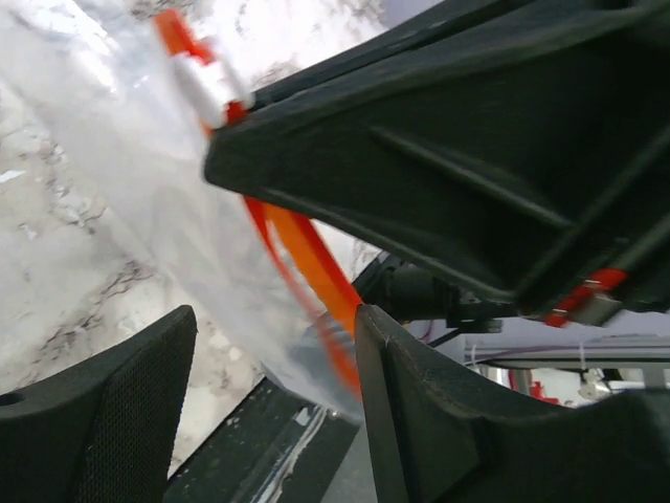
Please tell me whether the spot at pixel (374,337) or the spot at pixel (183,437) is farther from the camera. spot at pixel (183,437)
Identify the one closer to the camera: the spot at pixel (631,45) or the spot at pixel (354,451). spot at pixel (631,45)
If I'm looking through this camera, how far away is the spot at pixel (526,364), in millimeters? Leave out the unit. 793
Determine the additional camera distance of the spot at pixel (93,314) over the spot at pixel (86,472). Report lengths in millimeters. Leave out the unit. 147
